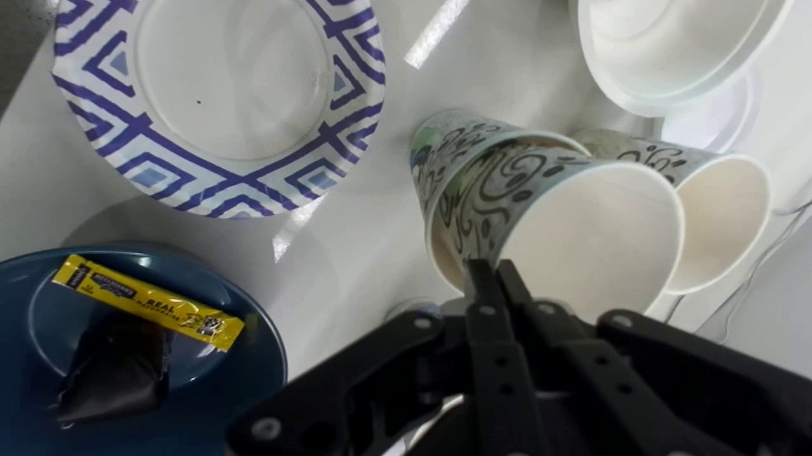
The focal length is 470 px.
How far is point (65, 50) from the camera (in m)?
0.22
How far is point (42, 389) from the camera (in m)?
0.29
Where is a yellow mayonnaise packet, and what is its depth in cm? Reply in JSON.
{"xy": [122, 292], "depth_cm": 28.3}
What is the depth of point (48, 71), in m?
0.23
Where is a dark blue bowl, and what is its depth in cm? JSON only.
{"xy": [221, 382], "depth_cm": 32.4}
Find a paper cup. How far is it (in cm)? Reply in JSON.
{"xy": [509, 222], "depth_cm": 16.0}
